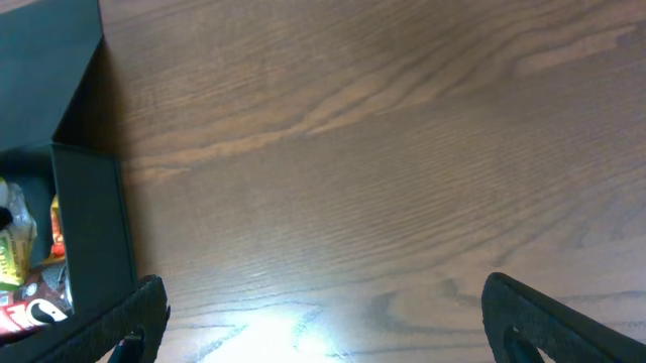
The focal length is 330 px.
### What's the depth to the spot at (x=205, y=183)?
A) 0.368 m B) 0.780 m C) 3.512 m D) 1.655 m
A) 0.368 m

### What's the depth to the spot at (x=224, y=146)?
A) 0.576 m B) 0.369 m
B) 0.369 m

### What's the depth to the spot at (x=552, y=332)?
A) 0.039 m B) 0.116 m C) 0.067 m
C) 0.067 m

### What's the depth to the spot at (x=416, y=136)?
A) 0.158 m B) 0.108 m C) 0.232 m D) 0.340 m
D) 0.340 m

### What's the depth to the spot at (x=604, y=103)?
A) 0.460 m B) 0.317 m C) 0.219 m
B) 0.317 m

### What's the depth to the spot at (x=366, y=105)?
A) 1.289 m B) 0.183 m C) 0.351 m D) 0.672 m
C) 0.351 m

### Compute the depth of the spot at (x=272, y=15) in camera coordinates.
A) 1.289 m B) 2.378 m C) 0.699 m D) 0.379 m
D) 0.379 m

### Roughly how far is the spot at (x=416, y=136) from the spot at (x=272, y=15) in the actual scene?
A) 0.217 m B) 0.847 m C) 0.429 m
A) 0.217 m

